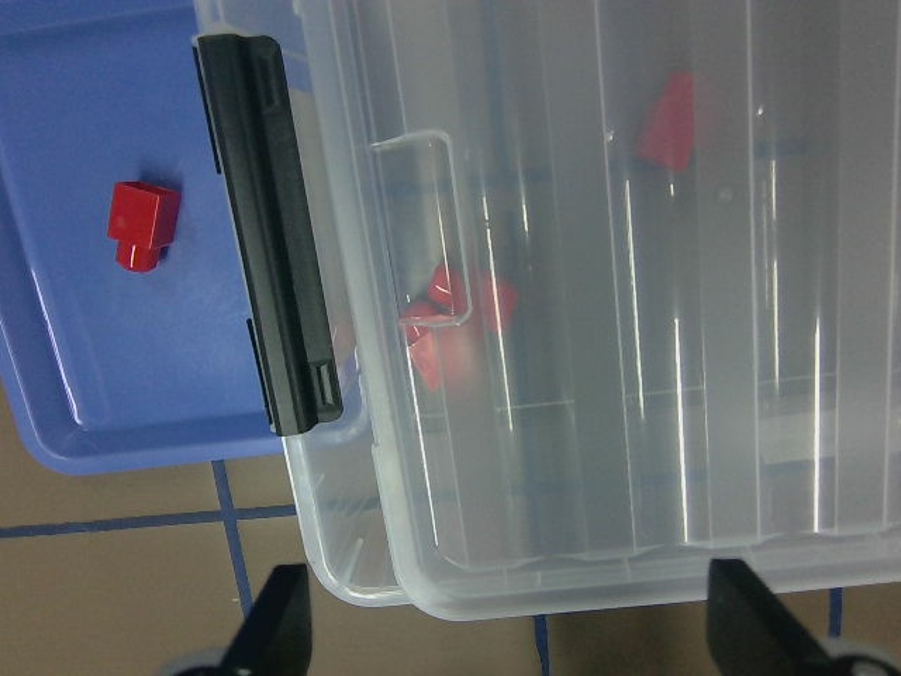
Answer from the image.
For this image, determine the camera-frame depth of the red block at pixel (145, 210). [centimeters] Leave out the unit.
42.2
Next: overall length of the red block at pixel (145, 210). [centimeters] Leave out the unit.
5.9
